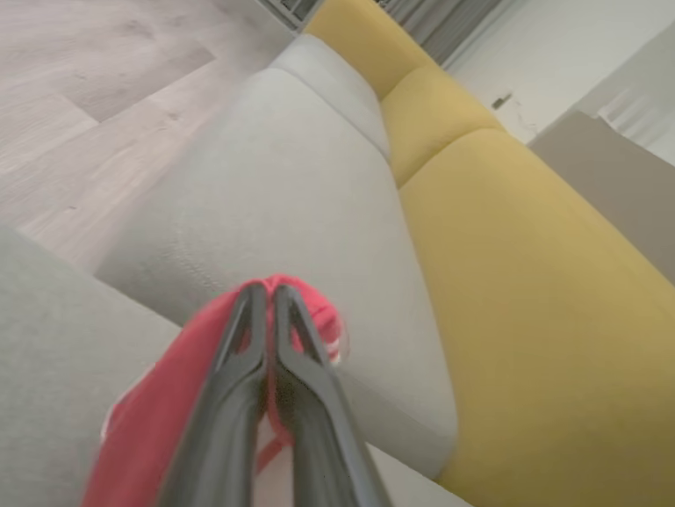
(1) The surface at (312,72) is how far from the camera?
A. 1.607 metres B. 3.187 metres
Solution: A
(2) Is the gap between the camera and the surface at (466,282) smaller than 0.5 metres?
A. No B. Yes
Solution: A
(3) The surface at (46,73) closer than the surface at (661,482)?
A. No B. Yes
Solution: A
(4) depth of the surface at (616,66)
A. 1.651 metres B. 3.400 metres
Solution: A
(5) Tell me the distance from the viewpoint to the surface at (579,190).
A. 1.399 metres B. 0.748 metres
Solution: A
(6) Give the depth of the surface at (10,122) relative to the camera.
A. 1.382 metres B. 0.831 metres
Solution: B
